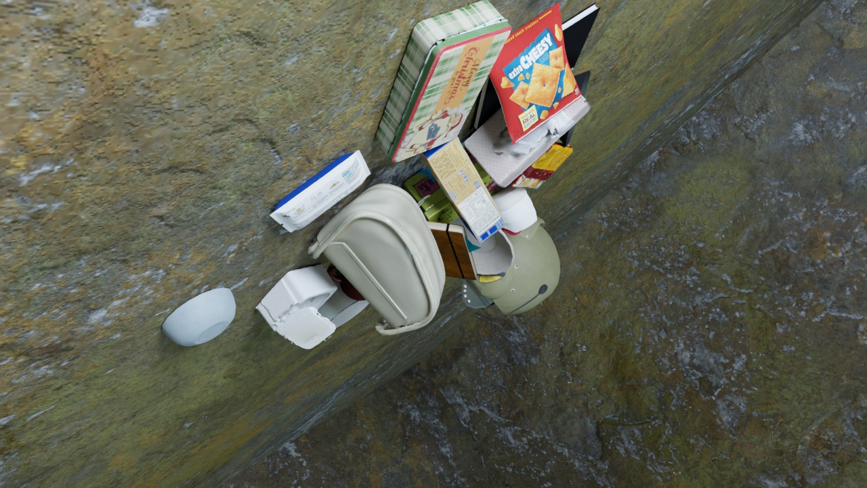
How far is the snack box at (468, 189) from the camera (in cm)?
93.2
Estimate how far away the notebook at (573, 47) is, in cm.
93.5
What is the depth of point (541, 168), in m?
1.02
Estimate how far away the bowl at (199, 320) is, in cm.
87.9
